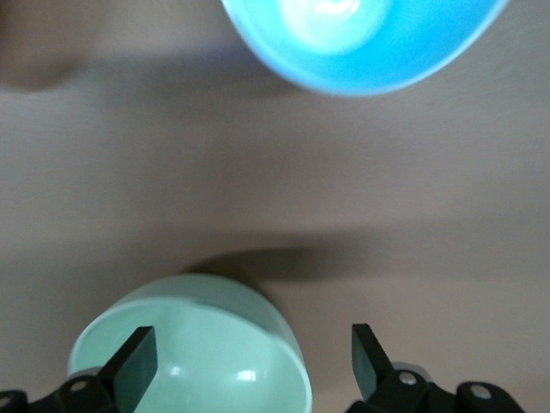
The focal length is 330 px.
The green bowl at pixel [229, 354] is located 3.2 inches from the end effector's fingertips.
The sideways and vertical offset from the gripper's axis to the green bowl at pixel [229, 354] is 0.8 inches left and 2.0 inches down.
